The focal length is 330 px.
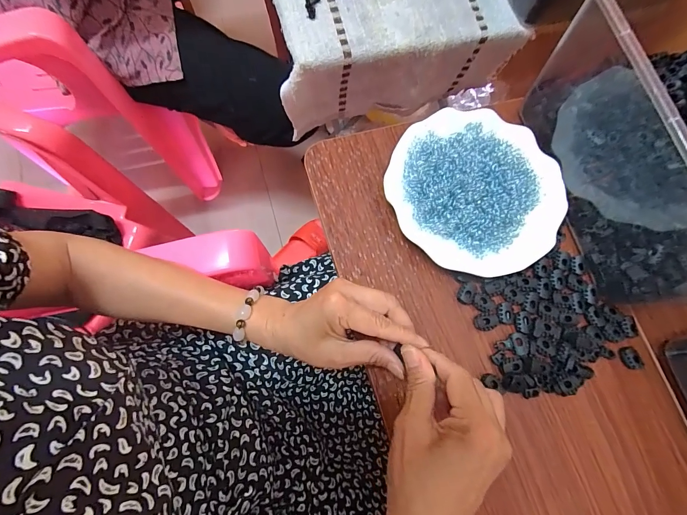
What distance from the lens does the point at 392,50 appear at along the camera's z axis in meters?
0.449

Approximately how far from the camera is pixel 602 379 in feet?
1.083

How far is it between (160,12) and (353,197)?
17.38 inches

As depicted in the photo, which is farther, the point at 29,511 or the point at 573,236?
the point at 573,236

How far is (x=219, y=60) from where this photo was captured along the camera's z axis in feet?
1.730

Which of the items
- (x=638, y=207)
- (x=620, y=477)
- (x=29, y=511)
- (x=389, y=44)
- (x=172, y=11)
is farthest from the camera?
(x=172, y=11)

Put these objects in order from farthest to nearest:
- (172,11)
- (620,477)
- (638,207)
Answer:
(172,11) > (638,207) > (620,477)

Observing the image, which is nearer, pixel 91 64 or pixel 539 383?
pixel 539 383

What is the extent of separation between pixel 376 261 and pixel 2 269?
29.5 cm

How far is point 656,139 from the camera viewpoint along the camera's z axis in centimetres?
37.6

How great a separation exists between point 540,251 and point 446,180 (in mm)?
119

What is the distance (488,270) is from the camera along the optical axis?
335 millimetres

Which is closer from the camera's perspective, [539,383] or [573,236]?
[539,383]

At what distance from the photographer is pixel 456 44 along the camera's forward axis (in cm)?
46.4

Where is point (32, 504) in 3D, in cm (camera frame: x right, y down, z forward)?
(-15.9, 12.6, 17.0)

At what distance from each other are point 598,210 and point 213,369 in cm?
46.0

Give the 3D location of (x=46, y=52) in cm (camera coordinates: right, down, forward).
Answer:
(-37.1, -25.6, 41.6)

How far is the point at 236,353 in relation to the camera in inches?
15.92

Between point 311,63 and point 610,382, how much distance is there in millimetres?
493

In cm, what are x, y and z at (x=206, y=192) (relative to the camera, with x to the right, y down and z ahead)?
(-35.1, -16.7, 85.6)

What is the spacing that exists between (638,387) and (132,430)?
1.469ft

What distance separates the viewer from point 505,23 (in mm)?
470

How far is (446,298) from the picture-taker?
0.348m
